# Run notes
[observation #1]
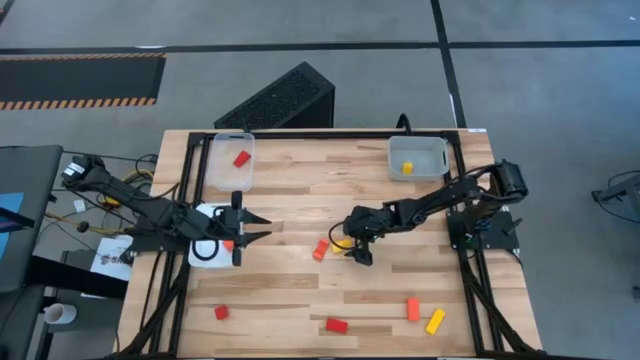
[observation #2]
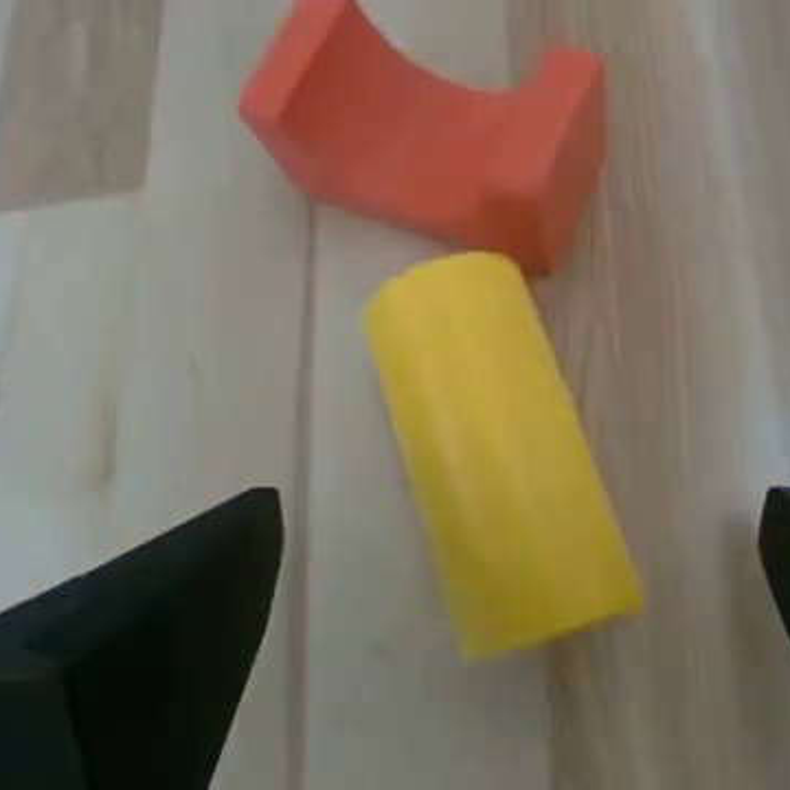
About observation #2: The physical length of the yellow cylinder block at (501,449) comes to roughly 59 mm.
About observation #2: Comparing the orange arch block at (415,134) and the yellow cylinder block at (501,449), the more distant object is the orange arch block.
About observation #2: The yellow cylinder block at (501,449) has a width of 27 mm.
